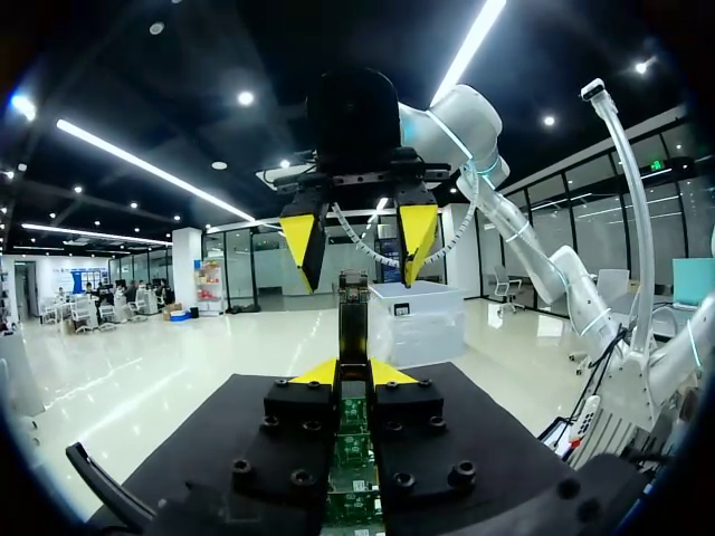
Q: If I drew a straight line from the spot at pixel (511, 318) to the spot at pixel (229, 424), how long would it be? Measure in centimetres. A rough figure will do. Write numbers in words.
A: four hundred fifty-one centimetres
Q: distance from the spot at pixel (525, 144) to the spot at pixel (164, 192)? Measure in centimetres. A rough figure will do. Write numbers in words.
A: six hundred twelve centimetres
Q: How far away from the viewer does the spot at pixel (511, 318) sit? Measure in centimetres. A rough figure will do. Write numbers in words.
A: three hundred sixty-three centimetres
